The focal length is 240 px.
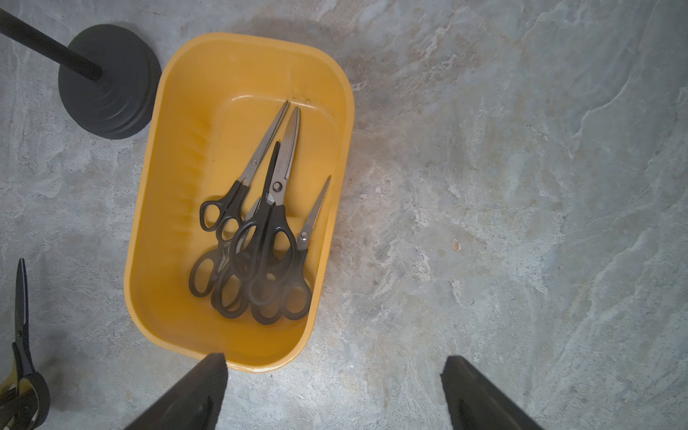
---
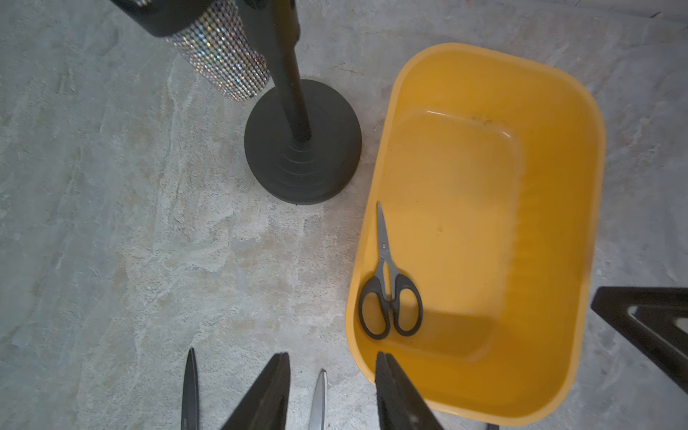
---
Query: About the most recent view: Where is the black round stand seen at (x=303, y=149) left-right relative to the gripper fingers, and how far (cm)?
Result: The lateral shift required before the jaws line up with the black round stand seen at (x=303, y=149) is 3.1 centimetres left.
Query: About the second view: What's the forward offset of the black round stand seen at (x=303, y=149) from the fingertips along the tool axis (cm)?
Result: Ignoring sideways offset, the black round stand seen at (x=303, y=149) is ahead of the fingertips along the gripper's axis by 15.6 centimetres.
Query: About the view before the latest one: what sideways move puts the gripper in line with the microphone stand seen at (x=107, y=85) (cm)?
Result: To be in line with the microphone stand seen at (x=107, y=85), the fingertips should slide 24.7 centimetres left.
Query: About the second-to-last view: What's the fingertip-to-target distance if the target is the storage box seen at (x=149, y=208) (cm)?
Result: The gap between the jaw tips and the storage box seen at (x=149, y=208) is about 21.4 centimetres.
